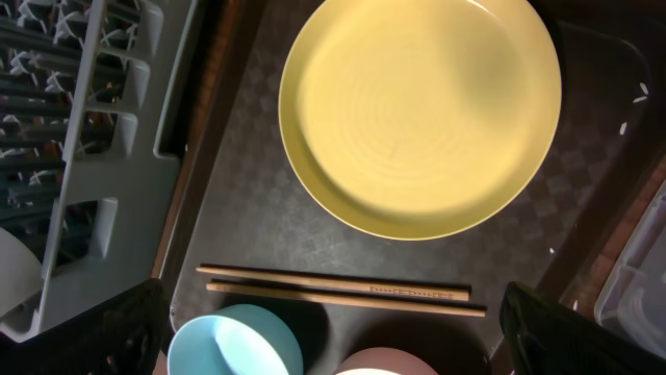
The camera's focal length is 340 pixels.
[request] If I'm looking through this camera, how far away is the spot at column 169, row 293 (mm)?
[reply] 337 mm.
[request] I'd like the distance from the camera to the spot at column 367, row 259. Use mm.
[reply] 270 mm.
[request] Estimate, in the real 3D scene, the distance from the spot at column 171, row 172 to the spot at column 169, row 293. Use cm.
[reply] 12.4 cm.
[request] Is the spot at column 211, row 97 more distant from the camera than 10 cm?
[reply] Yep.
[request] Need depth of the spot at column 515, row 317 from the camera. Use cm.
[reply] 8.8 cm.
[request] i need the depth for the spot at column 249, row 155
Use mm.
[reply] 290 mm.
